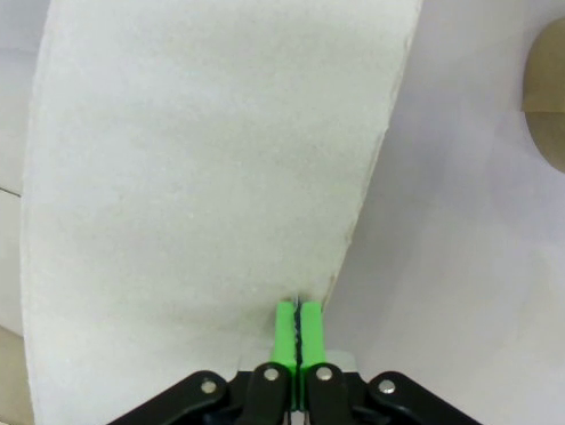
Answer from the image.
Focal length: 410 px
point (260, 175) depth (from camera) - 12 cm
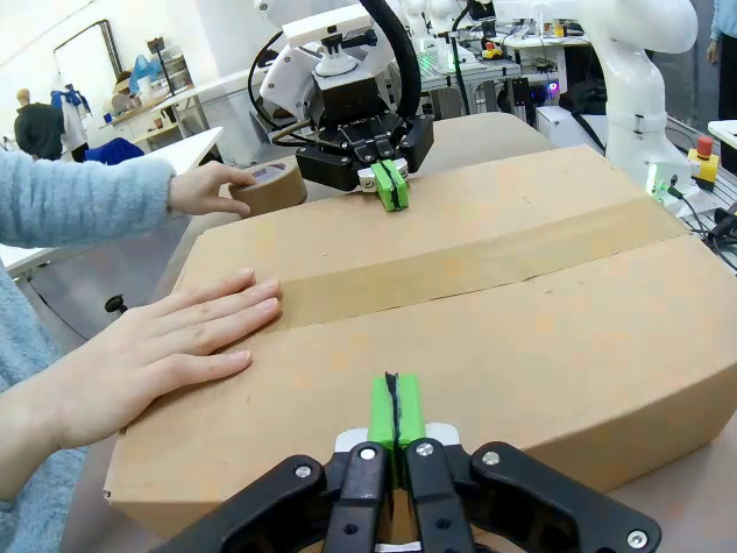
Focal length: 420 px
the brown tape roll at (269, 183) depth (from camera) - 56 cm
